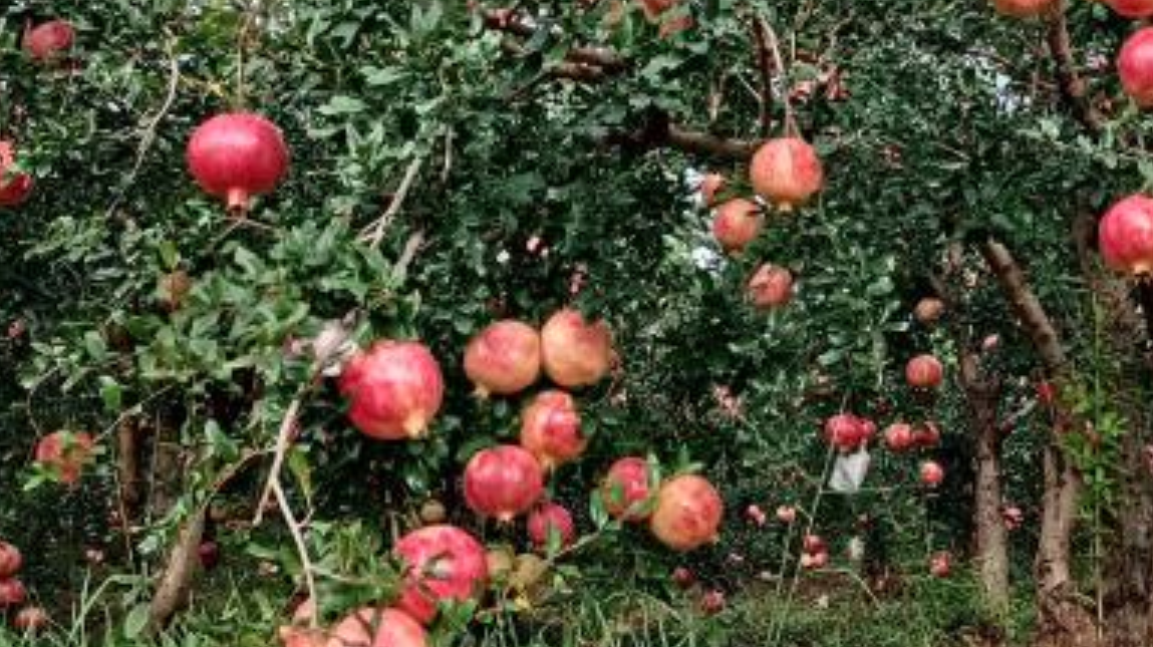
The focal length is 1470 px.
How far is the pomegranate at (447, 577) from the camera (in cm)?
229.3
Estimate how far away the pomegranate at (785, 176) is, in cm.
278.3
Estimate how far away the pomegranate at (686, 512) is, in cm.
287.1
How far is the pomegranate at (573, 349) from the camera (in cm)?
278.1
